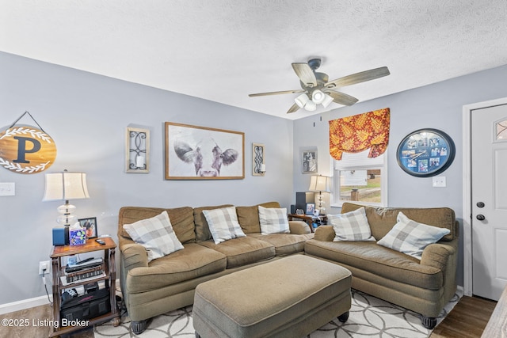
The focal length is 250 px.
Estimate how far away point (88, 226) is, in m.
2.650
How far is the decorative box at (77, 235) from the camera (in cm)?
234.8
